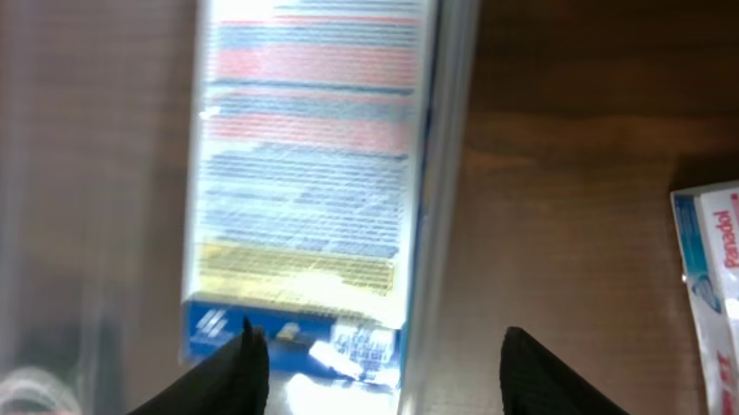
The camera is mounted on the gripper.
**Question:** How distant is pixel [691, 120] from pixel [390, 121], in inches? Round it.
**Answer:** 5 in.

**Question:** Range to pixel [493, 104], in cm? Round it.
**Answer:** 19 cm.

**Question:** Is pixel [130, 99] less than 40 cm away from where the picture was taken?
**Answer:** Yes.

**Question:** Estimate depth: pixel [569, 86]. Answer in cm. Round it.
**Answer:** 18 cm.

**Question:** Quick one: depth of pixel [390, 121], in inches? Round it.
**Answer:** 8 in.

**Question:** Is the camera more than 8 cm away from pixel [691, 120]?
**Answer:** Yes.

